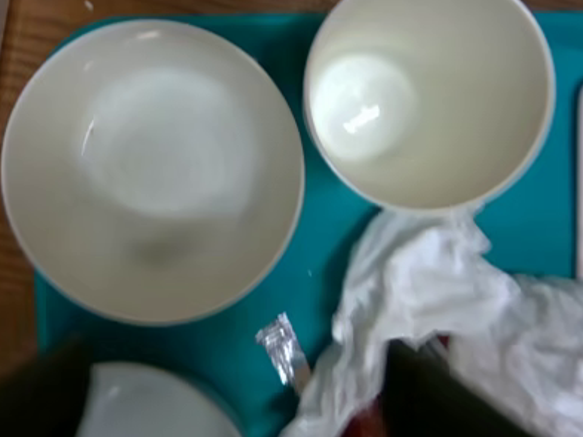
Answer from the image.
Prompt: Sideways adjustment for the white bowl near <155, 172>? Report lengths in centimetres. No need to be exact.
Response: 4 left

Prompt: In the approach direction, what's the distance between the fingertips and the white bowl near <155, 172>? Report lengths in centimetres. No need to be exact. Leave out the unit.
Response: 14

